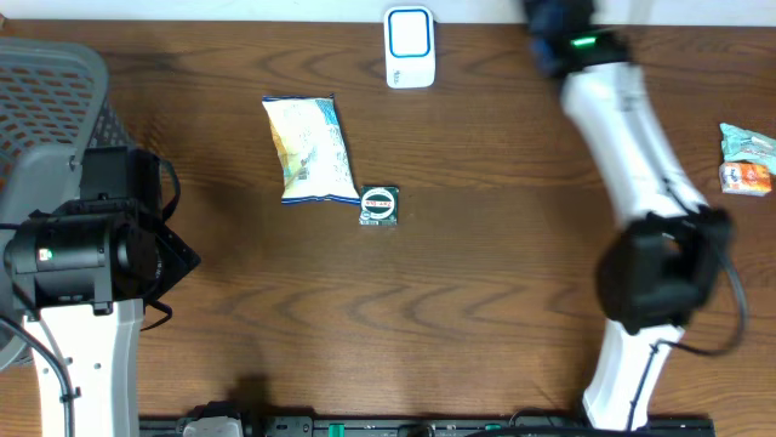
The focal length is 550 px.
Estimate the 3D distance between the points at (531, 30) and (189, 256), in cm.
53.4
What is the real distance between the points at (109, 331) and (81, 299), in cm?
2.9
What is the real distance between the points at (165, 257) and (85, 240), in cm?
19.2
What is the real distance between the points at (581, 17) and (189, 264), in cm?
50.9
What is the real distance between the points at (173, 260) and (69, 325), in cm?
19.9
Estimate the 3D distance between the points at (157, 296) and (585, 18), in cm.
54.8
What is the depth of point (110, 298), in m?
0.376
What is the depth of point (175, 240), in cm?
59.5
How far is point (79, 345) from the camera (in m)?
0.373
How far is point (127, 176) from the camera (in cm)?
45.6
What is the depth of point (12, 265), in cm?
37.6
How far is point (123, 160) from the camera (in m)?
0.453
